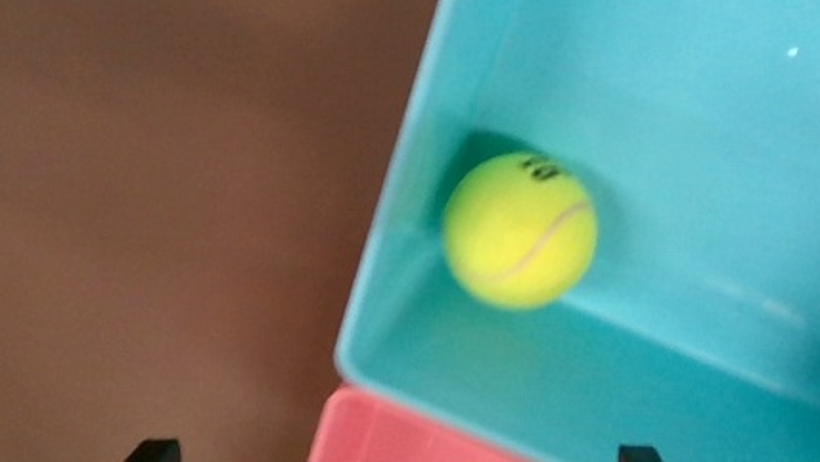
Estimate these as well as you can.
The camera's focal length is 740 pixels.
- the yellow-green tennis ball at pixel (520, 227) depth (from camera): 29.5 cm
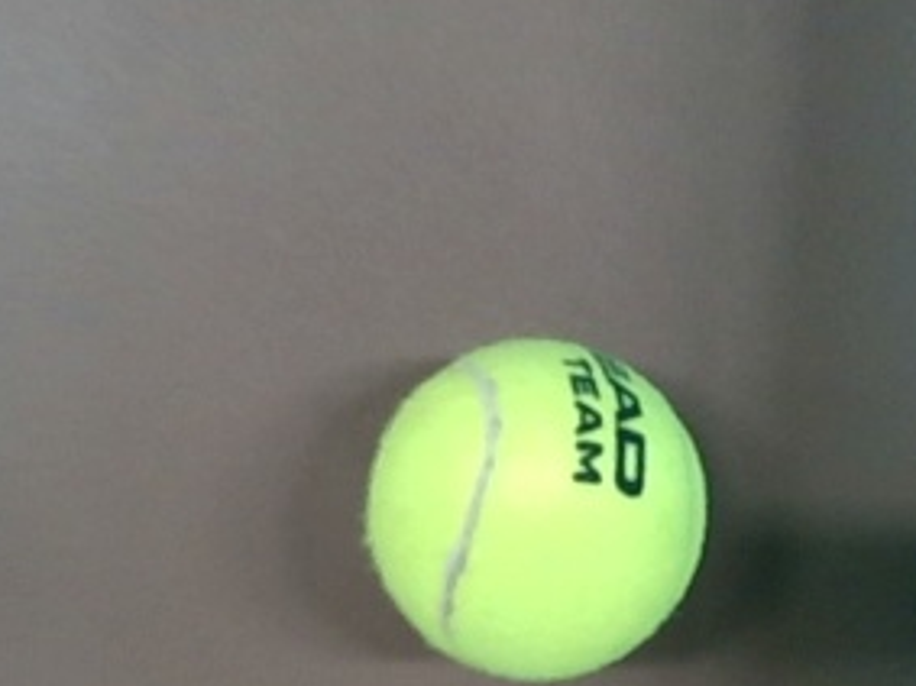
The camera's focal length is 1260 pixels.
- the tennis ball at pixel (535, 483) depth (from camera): 22.9 cm
